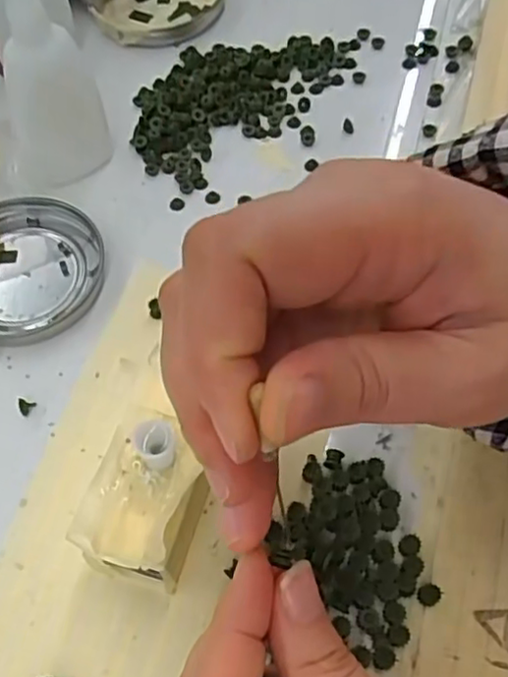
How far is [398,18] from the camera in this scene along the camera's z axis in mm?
407

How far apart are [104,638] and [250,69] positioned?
300mm

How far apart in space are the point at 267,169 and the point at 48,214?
0.368 ft

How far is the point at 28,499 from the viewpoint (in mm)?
248

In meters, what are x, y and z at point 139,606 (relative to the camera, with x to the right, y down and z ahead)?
(-0.043, 0.100, 0.225)

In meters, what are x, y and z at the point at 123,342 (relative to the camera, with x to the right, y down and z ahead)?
(-0.059, 0.003, 0.287)

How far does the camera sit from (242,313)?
12.5 cm

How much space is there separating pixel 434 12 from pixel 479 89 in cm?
6.7

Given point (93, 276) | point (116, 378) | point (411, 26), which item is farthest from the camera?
point (411, 26)

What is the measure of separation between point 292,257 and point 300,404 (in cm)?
2.8

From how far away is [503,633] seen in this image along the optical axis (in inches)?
8.69

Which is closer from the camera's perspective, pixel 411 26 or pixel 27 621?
pixel 27 621

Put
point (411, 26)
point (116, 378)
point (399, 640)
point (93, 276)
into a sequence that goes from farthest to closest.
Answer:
point (411, 26) → point (93, 276) → point (116, 378) → point (399, 640)

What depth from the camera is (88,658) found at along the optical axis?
215mm

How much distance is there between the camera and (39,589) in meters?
0.228

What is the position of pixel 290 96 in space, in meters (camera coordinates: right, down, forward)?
(0.018, -0.124, 0.372)

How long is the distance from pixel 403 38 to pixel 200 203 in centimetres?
15.7

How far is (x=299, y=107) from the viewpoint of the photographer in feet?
1.207

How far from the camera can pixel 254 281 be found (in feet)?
0.411

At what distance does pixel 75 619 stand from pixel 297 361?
0.155 meters

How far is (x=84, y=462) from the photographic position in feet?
0.845

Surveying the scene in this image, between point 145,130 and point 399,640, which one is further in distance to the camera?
point 145,130

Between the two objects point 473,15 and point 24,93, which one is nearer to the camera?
point 24,93
